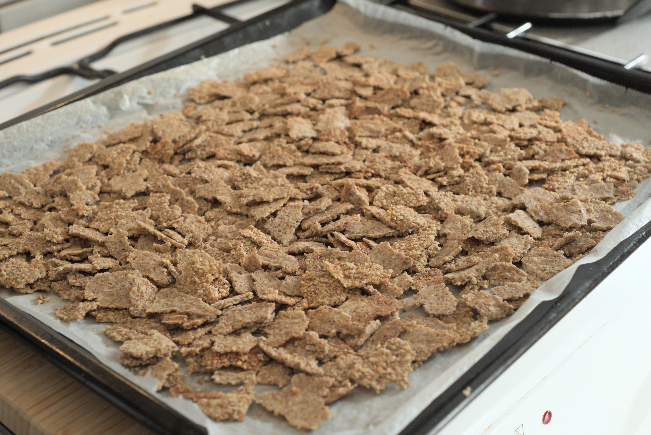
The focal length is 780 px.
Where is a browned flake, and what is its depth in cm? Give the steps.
Position in the image: (299, 353)
Edges: (258, 346), (325, 354)
Span in pixels = √((325 - 258)² + (354 - 346)²) = 67 px
Physical span ≈ 3.5 cm
Depth = focal length × physical span / span in pixels = 780 × 3.5 / 67 = 40.7 cm
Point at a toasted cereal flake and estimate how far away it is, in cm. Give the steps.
Position in the image: (180, 304)
Edges: (154, 300), (218, 310)
Span in pixels = √((218 - 154)² + (310 - 300)²) = 65 px
Physical span ≈ 3.6 cm
Depth = focal length × physical span / span in pixels = 780 × 3.6 / 65 = 43.2 cm
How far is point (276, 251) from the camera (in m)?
0.466
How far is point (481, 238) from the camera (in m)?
0.464
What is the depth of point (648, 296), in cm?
43.9
